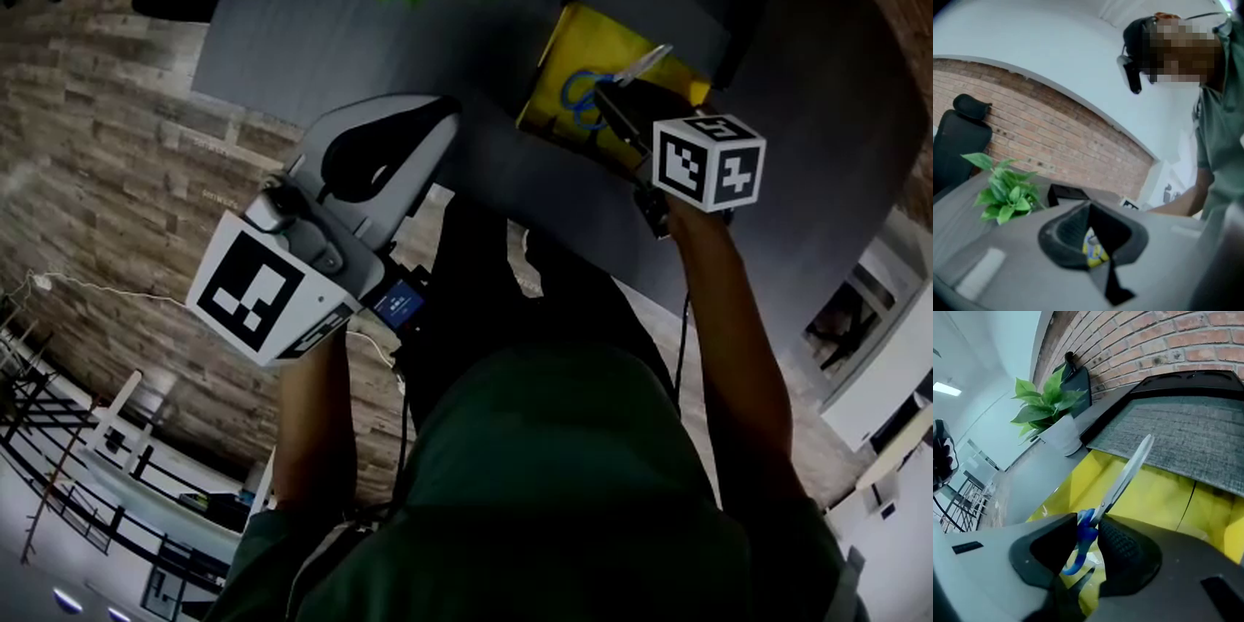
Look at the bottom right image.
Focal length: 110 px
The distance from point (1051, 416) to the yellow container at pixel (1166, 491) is 25 cm.
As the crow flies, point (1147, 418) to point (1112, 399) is 42 cm.
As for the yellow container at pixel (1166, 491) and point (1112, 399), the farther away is point (1112, 399).
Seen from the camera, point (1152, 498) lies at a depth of 12 cm.
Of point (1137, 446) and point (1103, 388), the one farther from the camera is point (1103, 388).
